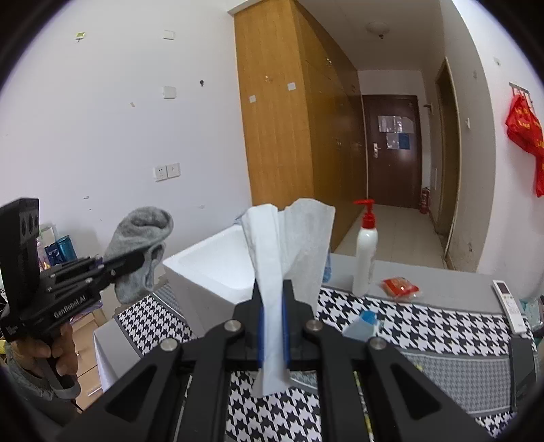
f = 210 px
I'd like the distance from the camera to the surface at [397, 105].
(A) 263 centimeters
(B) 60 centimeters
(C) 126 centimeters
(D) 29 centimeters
(A) 263 centimeters
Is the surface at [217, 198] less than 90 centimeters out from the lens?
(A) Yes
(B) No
(B) No
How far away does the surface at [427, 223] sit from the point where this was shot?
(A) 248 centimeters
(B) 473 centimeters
(A) 248 centimeters
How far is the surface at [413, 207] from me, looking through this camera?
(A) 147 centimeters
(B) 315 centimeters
(B) 315 centimeters
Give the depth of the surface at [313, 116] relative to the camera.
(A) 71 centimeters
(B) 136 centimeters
(B) 136 centimeters
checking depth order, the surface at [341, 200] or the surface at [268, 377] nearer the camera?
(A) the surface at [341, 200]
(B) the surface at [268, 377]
(B) the surface at [268, 377]
